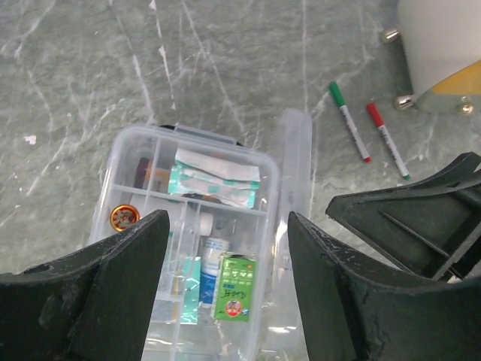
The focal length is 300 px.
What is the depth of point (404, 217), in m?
0.192
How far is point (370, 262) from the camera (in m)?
0.086
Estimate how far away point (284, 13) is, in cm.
48.2
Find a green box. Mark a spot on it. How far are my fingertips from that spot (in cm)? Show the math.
Where the fingertips would meet: pixel (242, 219), depth ≈ 14.9 cm
Green box: pixel (234, 285), depth ≈ 27.2 cm
Ahead = object depth − fingertip depth = 27.2 − 14.9 = 12.3 cm
Right of the fingertips ≈ -0.6 cm
Down from the fingertips ≈ 7.6 cm
Total distance = √(ahead² + right² + down²) = √(12.3² + (-0.6)² + 7.6²) = 14.5 cm
